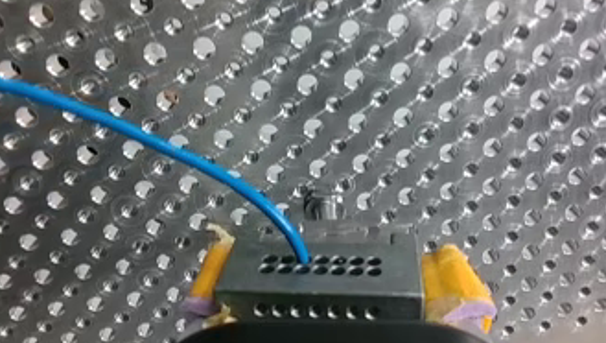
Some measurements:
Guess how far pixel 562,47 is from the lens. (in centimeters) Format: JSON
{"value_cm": 23.2}

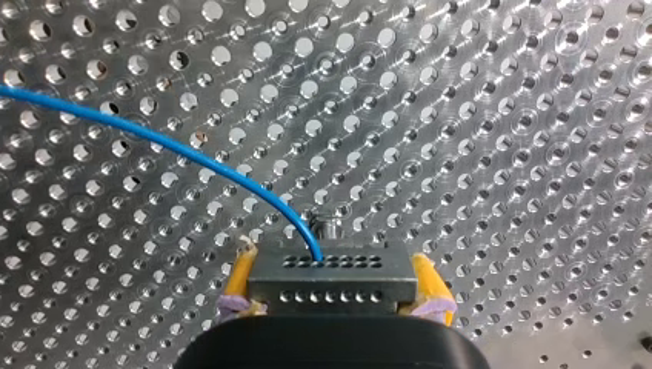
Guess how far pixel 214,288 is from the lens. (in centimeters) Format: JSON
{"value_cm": 28.2}

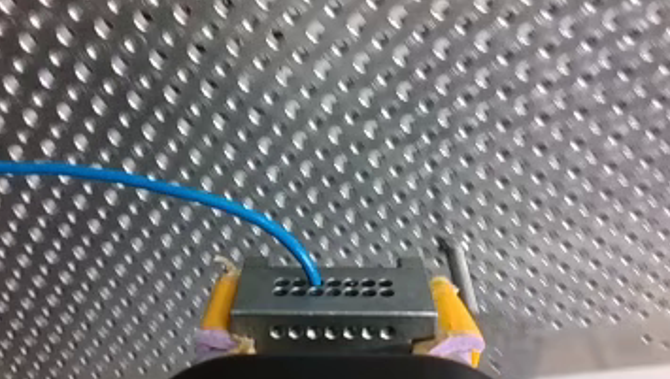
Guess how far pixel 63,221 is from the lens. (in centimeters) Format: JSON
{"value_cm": 35.4}

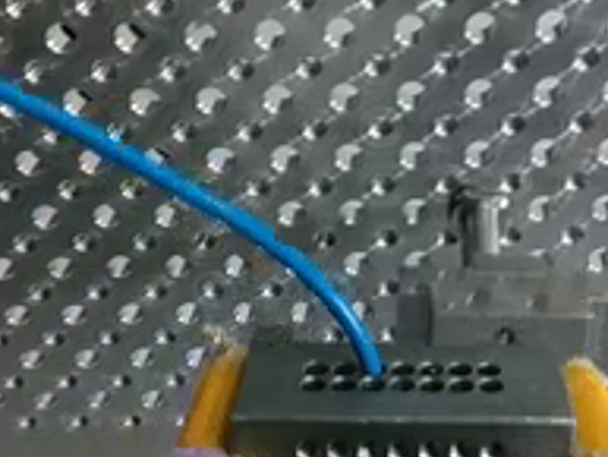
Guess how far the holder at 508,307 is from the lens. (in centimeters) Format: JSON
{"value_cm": 17.1}

